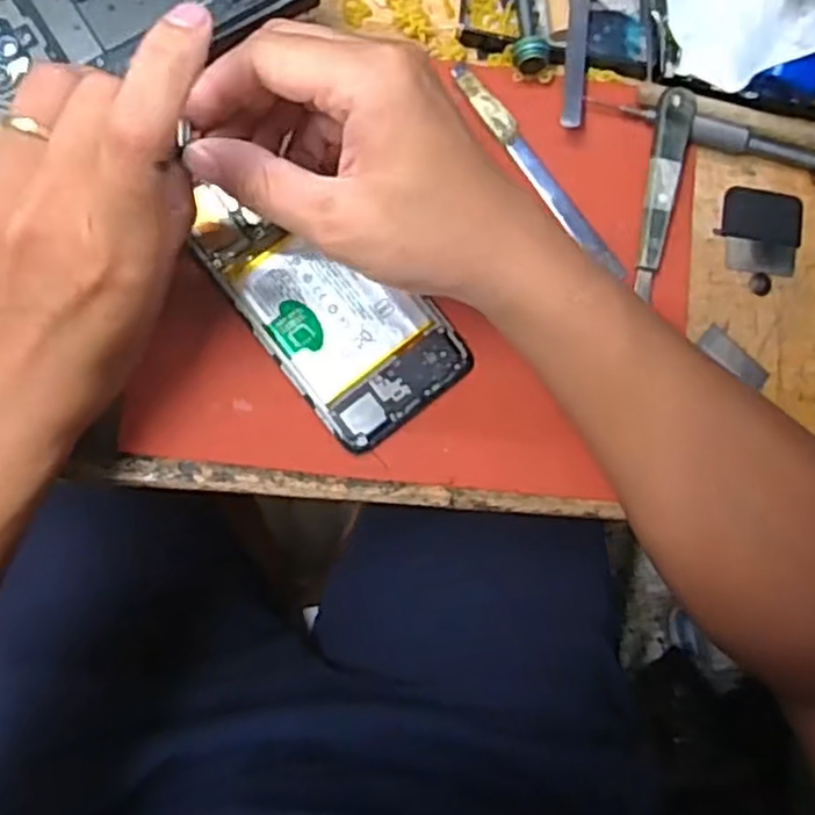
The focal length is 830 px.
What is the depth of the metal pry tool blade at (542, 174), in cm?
39.9
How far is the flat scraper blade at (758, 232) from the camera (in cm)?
40.9
